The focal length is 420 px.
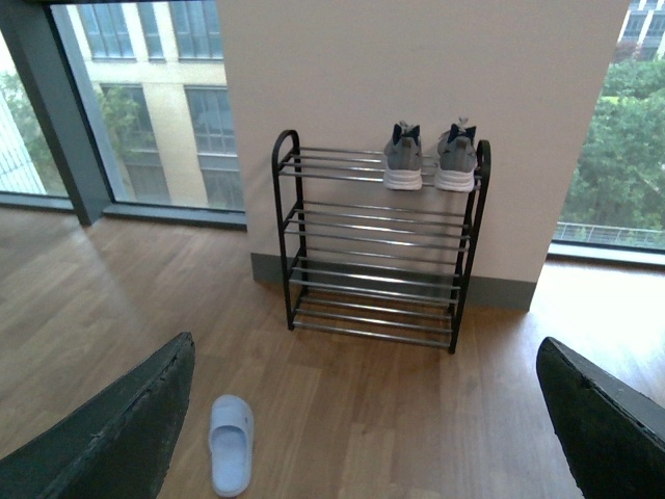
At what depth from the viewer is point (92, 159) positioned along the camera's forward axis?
1736mm

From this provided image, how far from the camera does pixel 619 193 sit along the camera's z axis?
4.299 ft

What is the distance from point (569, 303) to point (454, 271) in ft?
1.280

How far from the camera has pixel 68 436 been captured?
0.066 meters

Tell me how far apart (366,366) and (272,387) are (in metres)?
0.239

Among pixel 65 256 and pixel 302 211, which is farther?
pixel 65 256

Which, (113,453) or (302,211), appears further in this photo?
(302,211)

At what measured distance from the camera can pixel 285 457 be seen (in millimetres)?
863

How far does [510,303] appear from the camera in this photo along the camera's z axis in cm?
123.1

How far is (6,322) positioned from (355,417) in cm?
110.4

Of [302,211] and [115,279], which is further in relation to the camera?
[115,279]

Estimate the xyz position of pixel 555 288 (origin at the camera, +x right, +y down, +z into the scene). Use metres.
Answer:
(0.715, 0.109, 1.322)

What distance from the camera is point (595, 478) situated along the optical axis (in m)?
0.080

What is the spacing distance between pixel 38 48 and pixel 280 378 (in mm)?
1448

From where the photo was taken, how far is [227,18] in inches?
37.72

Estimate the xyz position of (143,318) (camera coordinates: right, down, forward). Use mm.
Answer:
(-574, 195, 1252)

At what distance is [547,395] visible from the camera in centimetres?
9.4

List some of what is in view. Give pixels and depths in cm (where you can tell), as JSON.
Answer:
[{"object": "slipper", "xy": [231, 442], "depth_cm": 87.3}, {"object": "rack", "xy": [374, 251]}]
